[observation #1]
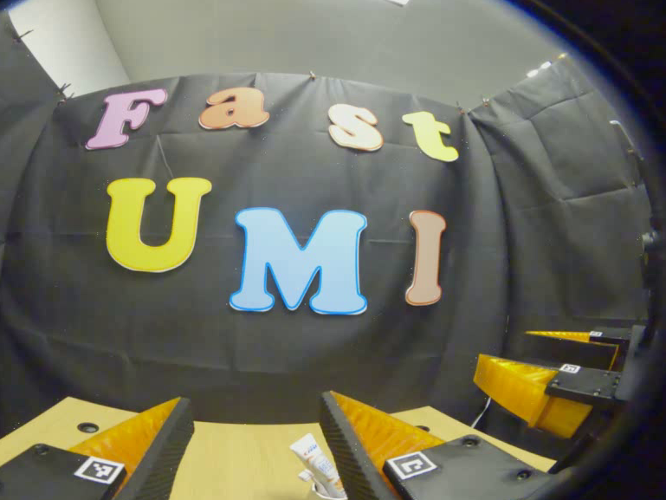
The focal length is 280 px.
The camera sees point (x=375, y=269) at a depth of 31.5 inches.
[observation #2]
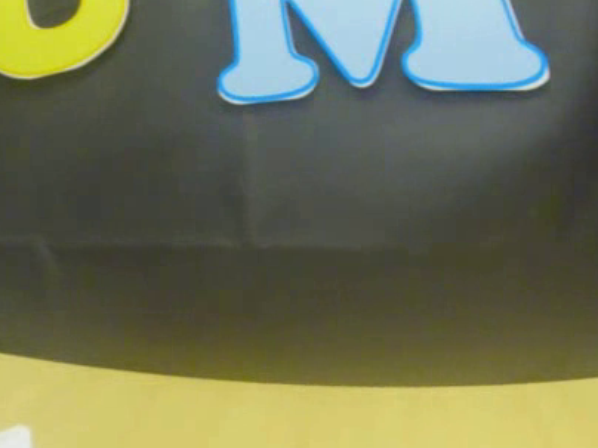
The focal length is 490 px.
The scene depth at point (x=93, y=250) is 22.8 inches.
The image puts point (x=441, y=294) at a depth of 19.8 inches.
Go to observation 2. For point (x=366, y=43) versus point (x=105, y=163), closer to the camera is point (x=366, y=43).
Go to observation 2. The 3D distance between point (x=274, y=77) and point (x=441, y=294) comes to 12.6 inches.
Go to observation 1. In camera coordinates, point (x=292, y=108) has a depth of 31.7 inches.
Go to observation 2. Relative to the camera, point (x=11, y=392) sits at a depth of 18.6 inches.
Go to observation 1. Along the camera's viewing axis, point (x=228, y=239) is 27.2 inches out.
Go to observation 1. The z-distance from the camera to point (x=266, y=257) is 27.3 inches.
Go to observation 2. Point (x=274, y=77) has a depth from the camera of 19.7 inches.
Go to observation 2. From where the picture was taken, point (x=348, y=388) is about 20.8 inches away.
